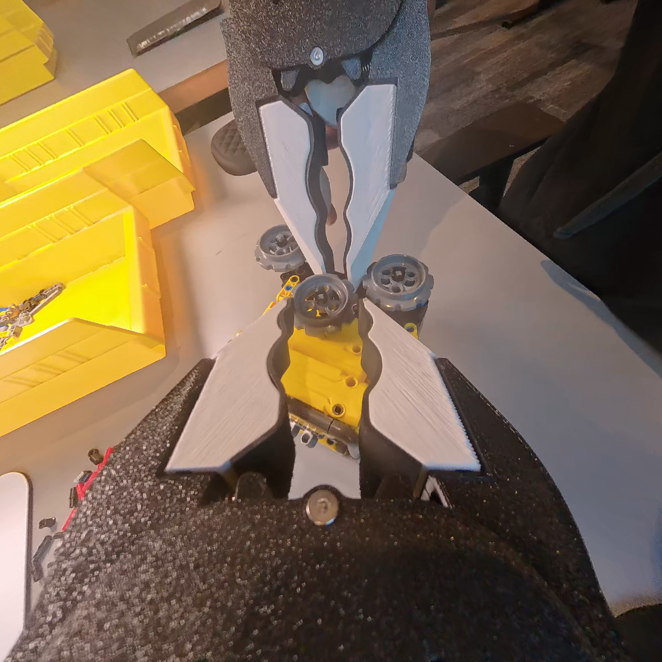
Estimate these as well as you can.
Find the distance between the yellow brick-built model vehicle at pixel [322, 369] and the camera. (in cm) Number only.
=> 15
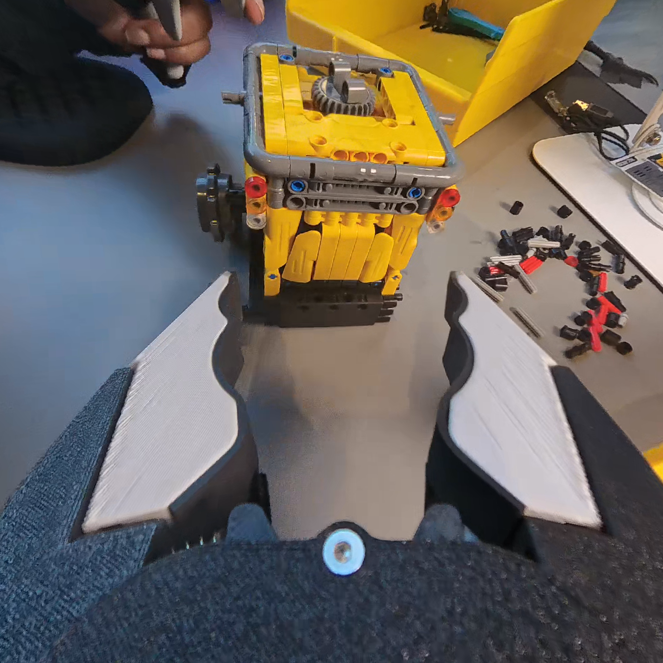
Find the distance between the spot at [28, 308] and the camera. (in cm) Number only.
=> 22
